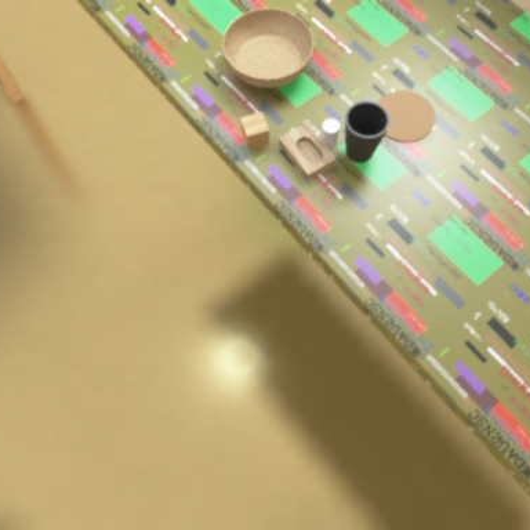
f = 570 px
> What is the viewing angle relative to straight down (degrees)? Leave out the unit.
22
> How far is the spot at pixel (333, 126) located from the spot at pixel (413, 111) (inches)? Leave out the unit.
5.5
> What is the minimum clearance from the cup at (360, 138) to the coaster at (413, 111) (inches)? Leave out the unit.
1.0
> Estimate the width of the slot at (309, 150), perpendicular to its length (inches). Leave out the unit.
1.0
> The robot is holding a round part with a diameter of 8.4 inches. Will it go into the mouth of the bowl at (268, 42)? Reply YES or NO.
NO
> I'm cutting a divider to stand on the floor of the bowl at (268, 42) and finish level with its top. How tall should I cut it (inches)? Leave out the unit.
1.4
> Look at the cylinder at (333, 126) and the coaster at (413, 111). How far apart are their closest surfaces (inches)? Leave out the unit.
2.6
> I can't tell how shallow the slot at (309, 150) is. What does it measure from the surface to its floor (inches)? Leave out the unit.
0.4
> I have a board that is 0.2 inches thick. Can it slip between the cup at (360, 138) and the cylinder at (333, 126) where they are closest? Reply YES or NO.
YES
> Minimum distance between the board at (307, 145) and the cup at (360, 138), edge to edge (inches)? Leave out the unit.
0.8
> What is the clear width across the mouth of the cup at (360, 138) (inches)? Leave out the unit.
2.1
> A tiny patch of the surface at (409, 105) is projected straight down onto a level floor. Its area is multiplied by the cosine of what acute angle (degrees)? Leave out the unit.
0
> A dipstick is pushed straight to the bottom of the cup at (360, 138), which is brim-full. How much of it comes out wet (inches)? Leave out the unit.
2.7
